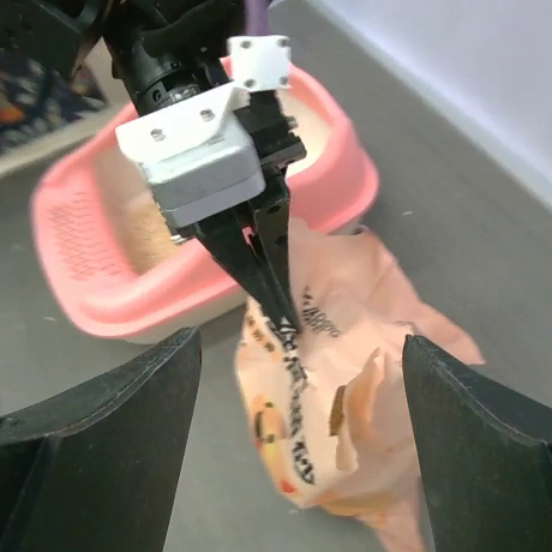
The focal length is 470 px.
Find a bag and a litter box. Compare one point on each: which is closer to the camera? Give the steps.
Bag: pixel (322, 390), depth ≈ 26.9 cm
Litter box: pixel (124, 285), depth ≈ 44.7 cm
Comparison: 26.9 < 44.7
Closer to the camera: bag
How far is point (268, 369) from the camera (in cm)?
35.0
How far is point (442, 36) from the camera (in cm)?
65.8
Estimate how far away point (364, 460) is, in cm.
28.9
